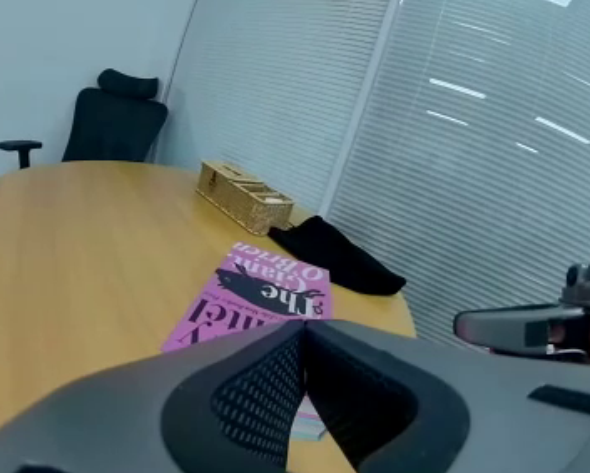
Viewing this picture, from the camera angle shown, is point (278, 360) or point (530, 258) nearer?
point (278, 360)

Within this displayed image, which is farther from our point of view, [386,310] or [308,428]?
[386,310]

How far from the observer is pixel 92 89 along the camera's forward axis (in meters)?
0.950

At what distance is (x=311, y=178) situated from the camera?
89.5cm

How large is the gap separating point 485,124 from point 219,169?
811mm

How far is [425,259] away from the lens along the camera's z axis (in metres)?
0.784

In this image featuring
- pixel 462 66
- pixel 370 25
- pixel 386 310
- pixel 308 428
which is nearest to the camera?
pixel 308 428

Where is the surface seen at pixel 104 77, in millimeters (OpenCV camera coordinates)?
(-997, -784, 963)

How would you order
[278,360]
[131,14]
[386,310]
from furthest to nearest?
[131,14]
[386,310]
[278,360]

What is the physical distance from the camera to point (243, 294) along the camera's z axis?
0.954ft

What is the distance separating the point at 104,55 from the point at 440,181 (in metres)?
1.632

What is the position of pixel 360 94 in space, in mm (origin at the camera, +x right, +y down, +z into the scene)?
(221, -475, 749)

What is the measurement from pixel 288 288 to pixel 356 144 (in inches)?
25.48

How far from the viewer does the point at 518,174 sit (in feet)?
1.957

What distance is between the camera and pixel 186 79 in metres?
1.081

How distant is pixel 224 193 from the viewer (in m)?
0.639

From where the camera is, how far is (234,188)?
0.614 m

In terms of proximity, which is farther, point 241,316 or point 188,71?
point 188,71

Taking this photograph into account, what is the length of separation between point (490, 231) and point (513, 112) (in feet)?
1.240

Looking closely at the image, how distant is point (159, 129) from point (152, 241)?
1015 mm

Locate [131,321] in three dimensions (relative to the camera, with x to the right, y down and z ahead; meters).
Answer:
(-0.193, 0.106, 0.270)

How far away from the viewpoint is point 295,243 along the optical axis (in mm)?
586

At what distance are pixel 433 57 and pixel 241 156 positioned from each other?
2.678 ft
